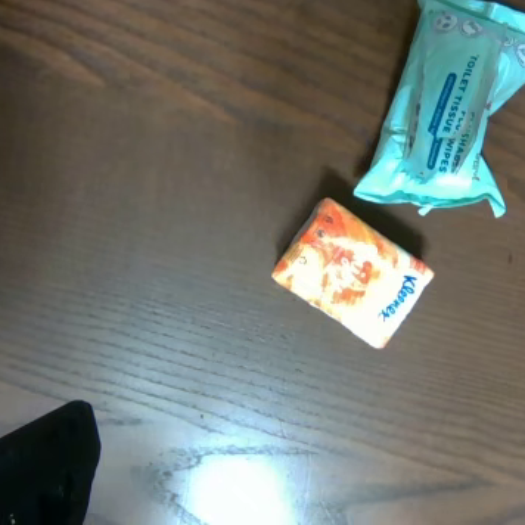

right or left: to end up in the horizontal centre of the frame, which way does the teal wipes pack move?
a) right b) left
b) left

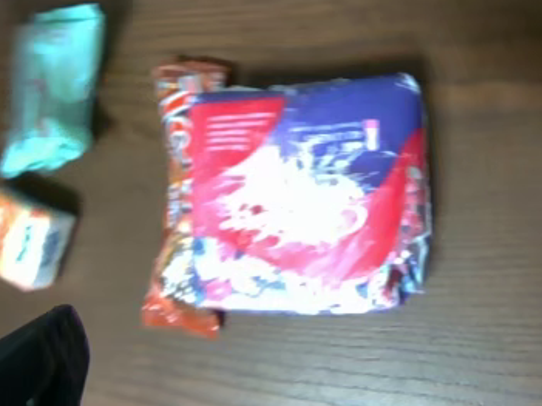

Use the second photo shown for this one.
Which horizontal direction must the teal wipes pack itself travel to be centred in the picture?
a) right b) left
a) right

